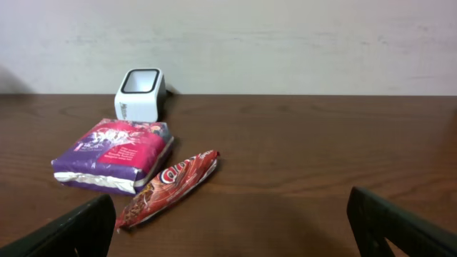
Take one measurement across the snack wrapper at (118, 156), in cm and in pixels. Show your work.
True size ≈ 13.5 cm
Opposite edges: (64, 152), (163, 160)
Size in the image = sqrt((163 - 64)^2 + (160 - 152)^2) = 99 px
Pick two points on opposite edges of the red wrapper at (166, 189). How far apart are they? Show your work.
True size ≈ 4.0 cm
Opposite edges: (156, 175), (174, 201)
Size in the image = sqrt((174 - 156)^2 + (201 - 175)^2) = 32 px
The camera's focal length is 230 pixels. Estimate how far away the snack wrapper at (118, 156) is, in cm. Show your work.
Distance from the camera = focal length * true size / size in the image = 230 * 13.5 / 99 = 31.4 cm
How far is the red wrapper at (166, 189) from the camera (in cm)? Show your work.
Distance from the camera = focal length * true size / size in the image = 230 * 4.0 / 32 = 28.8 cm
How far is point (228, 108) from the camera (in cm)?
54.1
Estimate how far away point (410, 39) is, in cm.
51.2
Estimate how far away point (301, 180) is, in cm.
33.8
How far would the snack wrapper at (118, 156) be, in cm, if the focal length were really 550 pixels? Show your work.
Distance from the camera = focal length * true size / size in the image = 550 * 13.5 / 99 = 75.0 cm
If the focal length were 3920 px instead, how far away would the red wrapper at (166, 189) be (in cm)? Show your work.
Distance from the camera = focal length * true size / size in the image = 3920 * 4.0 / 32 = 490.0 cm
